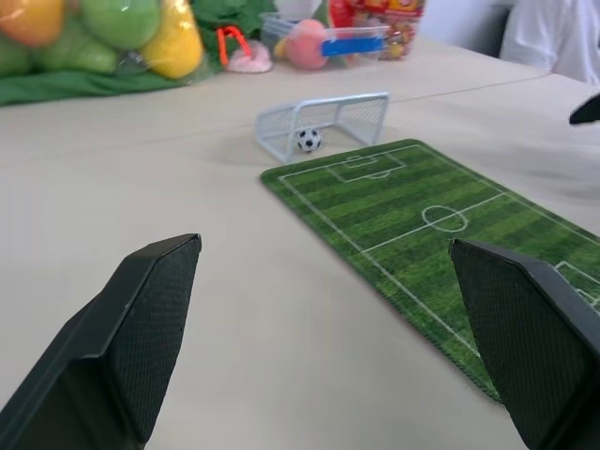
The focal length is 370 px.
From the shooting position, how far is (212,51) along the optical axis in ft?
1.69

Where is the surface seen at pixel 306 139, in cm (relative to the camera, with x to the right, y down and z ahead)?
(0.6, -8.3, 35.4)

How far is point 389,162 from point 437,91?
28.2 centimetres

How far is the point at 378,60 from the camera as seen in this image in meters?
0.68

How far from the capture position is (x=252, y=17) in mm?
545

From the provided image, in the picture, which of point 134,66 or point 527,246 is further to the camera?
point 134,66

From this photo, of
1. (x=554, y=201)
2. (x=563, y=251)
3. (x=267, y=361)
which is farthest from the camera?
(x=554, y=201)

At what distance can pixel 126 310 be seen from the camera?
62 millimetres

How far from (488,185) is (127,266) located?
0.34 meters

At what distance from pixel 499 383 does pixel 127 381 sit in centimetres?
7.4

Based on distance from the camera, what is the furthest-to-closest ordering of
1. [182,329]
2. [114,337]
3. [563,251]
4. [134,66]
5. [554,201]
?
[134,66] → [554,201] → [563,251] → [182,329] → [114,337]

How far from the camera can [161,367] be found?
0.246 ft

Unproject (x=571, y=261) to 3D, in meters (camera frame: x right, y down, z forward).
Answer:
(0.193, 0.025, 0.260)

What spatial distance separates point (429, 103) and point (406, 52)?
9.67 inches

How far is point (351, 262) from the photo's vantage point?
238mm

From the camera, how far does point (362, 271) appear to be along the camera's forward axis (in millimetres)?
232

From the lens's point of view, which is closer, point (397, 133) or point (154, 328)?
point (154, 328)

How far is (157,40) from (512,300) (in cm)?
44.7

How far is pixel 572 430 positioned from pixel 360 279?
17.0cm

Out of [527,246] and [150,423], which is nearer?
[150,423]

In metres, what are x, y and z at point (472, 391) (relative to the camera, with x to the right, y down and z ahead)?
(0.082, 0.079, 0.175)

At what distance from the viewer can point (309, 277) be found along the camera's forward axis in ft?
0.75

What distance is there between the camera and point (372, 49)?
58.7 cm
